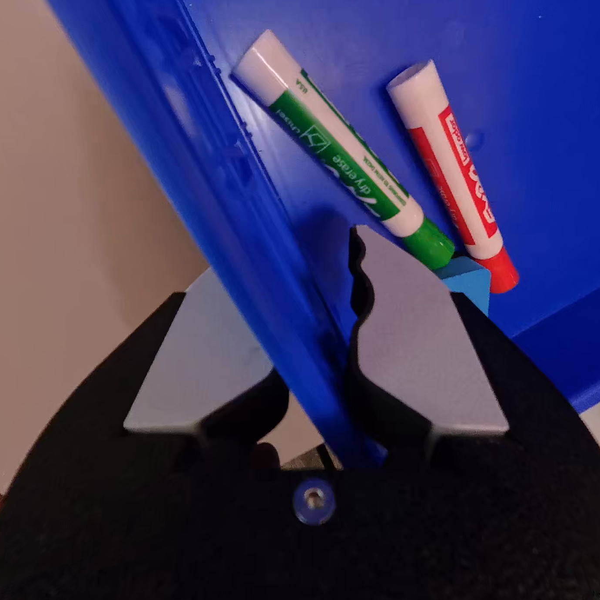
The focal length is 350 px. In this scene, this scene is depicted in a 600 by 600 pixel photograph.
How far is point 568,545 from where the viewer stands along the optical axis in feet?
0.163

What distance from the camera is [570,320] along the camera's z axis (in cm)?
20.8

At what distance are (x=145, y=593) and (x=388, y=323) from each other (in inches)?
2.42

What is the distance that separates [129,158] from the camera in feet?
0.576

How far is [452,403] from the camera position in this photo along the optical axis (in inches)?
2.66

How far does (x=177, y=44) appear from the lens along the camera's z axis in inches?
2.52

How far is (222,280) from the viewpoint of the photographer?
0.063m

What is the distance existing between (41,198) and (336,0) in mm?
163

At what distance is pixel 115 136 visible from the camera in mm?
167

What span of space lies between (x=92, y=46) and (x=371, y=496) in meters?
0.072

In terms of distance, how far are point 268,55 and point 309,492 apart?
0.119 metres

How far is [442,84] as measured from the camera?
0.131 metres

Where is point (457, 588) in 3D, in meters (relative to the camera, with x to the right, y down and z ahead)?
(0.019, 0.034, 0.045)

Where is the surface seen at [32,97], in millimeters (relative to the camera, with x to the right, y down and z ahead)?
(-116, -89, 149)

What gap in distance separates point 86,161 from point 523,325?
26.2 centimetres

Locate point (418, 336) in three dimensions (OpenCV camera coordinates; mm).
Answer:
(27, 8, 80)

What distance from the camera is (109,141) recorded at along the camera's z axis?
0.168 m
